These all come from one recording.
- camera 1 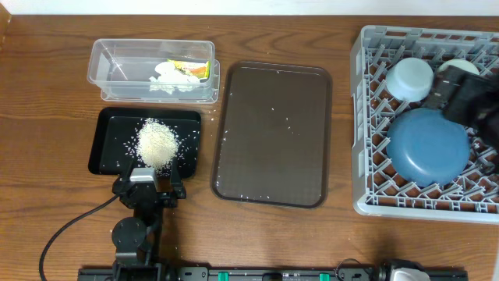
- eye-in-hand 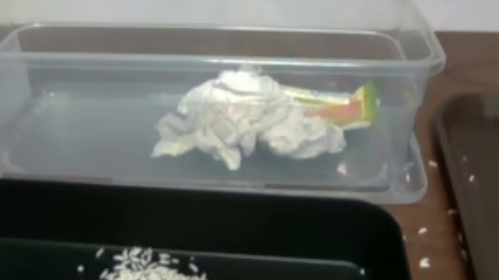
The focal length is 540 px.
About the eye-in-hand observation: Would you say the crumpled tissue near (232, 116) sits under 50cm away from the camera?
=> yes
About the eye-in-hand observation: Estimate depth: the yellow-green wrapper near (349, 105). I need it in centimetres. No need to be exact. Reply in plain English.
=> It's roughly 33cm from the lens.
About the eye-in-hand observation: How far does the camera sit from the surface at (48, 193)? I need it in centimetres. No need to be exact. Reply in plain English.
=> Estimated at 32cm.
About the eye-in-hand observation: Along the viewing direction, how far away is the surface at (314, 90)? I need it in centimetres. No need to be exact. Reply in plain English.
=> I'd say 32cm.
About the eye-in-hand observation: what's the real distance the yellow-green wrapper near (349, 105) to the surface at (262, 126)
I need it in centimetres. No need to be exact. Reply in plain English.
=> Estimated: 6cm.
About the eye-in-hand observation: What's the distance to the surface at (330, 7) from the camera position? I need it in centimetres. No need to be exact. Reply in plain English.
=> I'd say 42cm.
